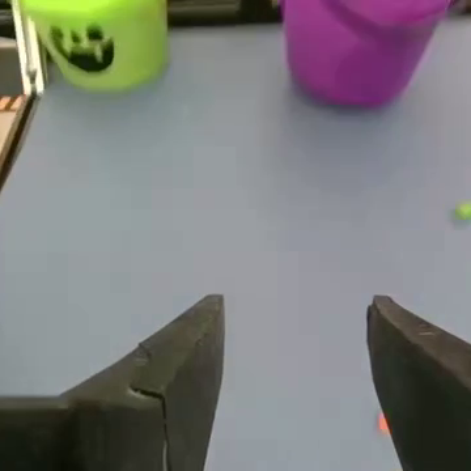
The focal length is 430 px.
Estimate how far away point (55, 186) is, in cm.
32.9
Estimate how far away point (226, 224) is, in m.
0.308
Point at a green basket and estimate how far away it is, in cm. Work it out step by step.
Position in the image: (101, 34)
Edges: (45, 45), (166, 45)
Span in the image = 166 - 45 = 121 px
True span ~ 10.8 cm
Distance = focal length * true span / span in the image = 430 * 10.8 / 121 = 38.4 cm
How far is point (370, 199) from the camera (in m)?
0.322
